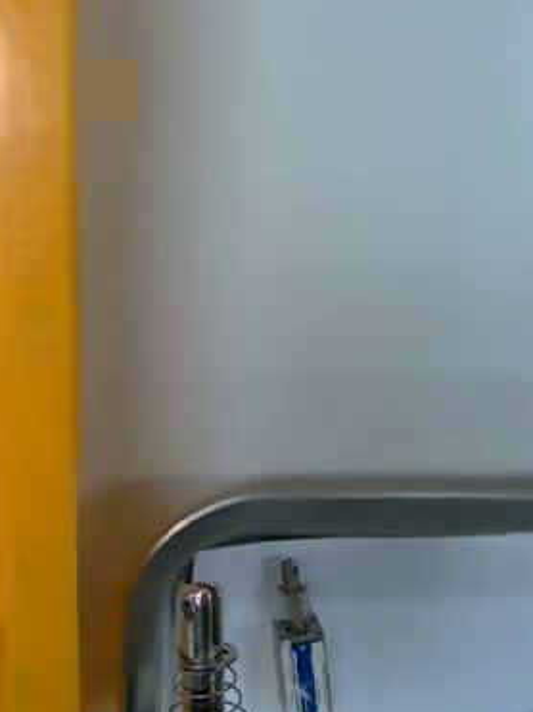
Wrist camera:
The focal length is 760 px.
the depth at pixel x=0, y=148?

Somewhere near 14.4 cm.

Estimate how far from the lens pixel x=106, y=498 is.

Roughly 22.7 cm.

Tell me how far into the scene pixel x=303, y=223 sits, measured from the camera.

22.4 cm or so.

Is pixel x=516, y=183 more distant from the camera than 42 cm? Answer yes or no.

no

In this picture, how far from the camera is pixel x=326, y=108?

About 22.0 cm from the camera.

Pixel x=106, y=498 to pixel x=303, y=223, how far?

Somewhere around 10.2 cm.

